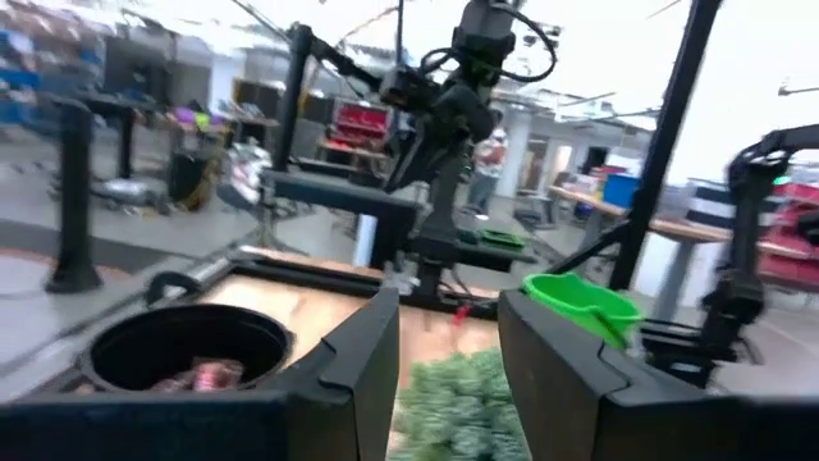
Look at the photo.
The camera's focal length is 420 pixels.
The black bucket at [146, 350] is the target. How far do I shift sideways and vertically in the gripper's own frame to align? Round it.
You'd move 0.24 meters to the left and 0.16 meters down.
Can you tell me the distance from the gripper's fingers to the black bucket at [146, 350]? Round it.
The fingertips are 0.36 meters from the black bucket.
